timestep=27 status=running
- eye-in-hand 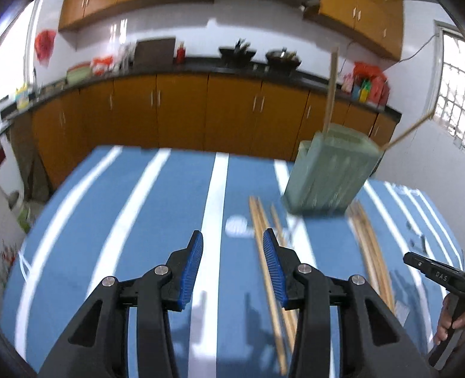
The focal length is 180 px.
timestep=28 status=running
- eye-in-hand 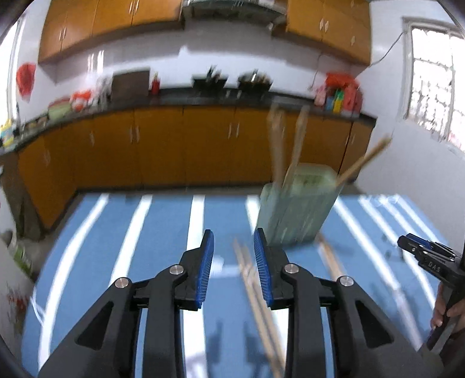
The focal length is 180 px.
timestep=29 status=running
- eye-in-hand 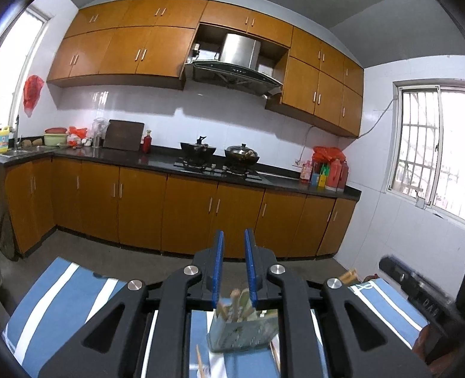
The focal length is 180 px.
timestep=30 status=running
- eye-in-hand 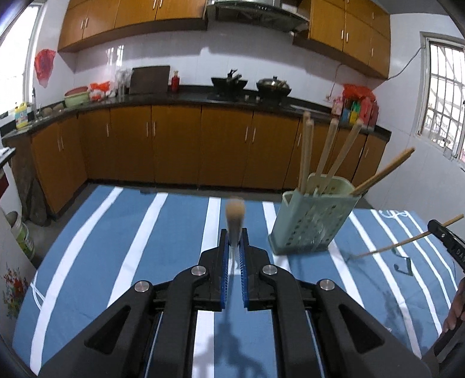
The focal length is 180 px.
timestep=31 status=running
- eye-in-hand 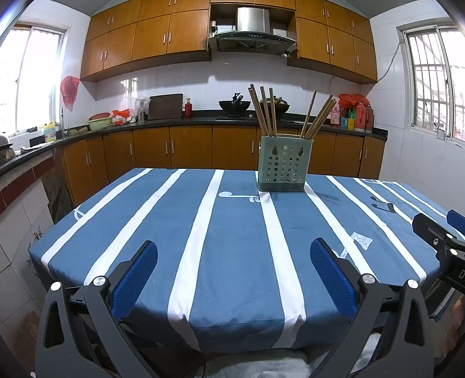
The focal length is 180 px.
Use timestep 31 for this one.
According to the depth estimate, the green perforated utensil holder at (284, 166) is 447mm from the camera.
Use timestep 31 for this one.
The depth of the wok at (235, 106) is 1587mm.
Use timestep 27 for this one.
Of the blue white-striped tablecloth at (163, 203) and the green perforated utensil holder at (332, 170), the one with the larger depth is the blue white-striped tablecloth.
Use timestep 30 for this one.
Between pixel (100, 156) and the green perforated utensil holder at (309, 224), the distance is 1681mm.
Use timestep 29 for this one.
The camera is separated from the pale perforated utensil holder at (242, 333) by 238mm.
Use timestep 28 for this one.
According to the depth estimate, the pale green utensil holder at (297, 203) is 269mm from the camera.
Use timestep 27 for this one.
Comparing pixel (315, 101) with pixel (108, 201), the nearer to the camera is pixel (108, 201).
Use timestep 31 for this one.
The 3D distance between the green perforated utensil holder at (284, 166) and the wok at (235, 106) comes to 1345mm.
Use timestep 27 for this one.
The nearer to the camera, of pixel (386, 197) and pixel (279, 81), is pixel (386, 197).
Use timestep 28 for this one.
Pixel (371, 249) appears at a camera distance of 331mm.
